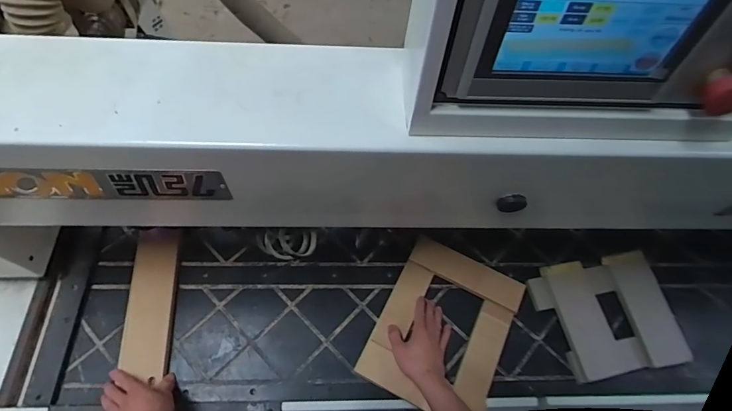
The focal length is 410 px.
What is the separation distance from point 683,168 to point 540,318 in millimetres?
436

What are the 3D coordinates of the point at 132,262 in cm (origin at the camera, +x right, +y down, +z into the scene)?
(-47.3, 11.5, 82.4)

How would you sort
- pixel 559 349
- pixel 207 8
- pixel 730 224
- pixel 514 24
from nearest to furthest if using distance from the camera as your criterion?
pixel 514 24 < pixel 730 224 < pixel 559 349 < pixel 207 8

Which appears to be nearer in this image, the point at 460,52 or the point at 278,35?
the point at 460,52

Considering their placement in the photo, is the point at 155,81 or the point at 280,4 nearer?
the point at 155,81

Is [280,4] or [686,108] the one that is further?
[280,4]

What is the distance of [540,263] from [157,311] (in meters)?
0.79

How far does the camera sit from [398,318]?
79.8cm

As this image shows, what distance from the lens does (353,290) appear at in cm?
84.3

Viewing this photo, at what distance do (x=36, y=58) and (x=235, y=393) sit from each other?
0.60m

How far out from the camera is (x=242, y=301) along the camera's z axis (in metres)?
0.81

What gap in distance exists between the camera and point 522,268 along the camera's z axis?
878 millimetres

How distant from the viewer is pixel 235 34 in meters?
2.08

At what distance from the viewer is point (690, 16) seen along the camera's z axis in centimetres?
33.5

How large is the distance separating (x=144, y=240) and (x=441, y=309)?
62.4 cm

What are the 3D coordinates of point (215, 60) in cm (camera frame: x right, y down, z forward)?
(-16.5, -15.8, 44.5)

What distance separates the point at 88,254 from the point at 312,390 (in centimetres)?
52.5

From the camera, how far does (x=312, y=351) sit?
78.5cm

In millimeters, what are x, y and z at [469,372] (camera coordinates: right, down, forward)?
(199, 322, 783)

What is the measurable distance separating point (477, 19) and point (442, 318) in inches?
24.26

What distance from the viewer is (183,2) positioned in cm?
220.6

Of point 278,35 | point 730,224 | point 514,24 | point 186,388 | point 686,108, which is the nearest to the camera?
point 514,24

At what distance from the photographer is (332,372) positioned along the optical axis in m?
0.77
